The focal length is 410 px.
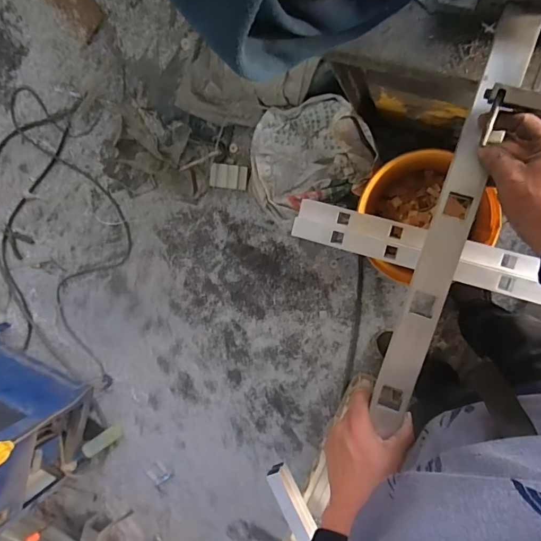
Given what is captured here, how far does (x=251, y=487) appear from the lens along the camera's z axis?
1.463m

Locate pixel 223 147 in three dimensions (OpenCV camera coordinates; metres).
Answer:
(-0.142, -0.386, 1.331)

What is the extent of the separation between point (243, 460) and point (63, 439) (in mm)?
623

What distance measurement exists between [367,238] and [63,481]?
1.398m

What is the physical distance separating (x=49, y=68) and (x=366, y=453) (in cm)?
158.0

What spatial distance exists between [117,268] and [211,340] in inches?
16.68

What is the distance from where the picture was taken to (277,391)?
1.380 m

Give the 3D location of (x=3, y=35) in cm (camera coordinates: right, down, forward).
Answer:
(-89.1, -79.1, 151.5)

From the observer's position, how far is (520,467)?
0.903 feet

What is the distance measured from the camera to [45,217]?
156.6cm

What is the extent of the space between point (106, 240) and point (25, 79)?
0.603 m

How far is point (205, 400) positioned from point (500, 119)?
1318 millimetres

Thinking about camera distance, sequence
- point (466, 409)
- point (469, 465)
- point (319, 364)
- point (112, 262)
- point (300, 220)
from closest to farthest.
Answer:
point (469, 465) < point (466, 409) < point (300, 220) < point (319, 364) < point (112, 262)

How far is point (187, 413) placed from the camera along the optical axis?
4.914 feet

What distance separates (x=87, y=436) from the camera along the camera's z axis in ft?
5.143

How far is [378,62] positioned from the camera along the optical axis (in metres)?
0.513

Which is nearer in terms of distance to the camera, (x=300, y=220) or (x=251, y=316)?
(x=300, y=220)

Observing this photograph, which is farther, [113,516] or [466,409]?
[113,516]

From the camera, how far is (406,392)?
45.7 centimetres

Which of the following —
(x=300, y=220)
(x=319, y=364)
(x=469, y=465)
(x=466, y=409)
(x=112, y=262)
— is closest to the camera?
(x=469, y=465)

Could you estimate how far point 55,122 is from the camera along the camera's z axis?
4.875 ft

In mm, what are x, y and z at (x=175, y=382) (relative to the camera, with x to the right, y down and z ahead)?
(-326, 396, 1493)

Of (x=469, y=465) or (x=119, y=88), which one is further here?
(x=119, y=88)
